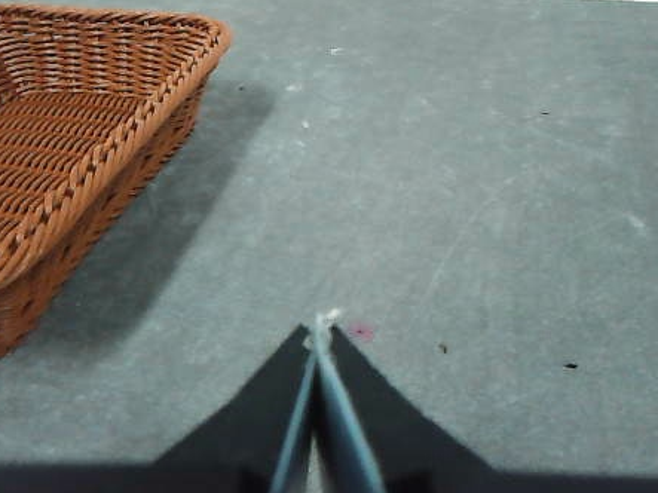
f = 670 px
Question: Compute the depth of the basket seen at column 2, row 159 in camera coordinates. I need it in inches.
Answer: around 15.7 inches

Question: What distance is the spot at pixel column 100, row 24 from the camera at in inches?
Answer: around 17.4 inches

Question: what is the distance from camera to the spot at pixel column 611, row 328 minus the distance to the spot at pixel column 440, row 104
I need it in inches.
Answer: around -7.0 inches

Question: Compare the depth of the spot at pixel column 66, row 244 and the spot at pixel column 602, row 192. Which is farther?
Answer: the spot at pixel column 602, row 192

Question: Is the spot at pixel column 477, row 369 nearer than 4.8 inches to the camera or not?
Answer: no

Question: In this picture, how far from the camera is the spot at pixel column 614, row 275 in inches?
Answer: around 13.0 inches

